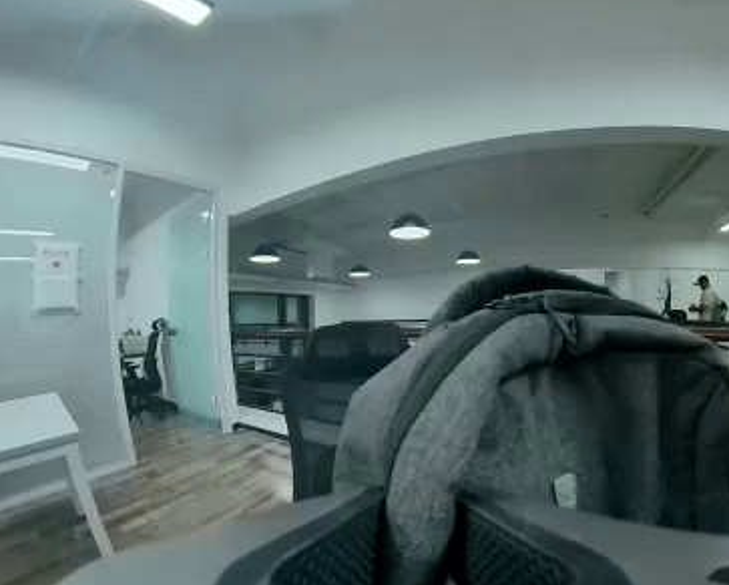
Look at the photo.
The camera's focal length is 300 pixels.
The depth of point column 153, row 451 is 234 centimetres.
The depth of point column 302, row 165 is 265 centimetres.
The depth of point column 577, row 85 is 145 centimetres.
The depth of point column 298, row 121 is 273 centimetres.
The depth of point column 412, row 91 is 209 centimetres.
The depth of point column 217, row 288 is 300 centimetres.
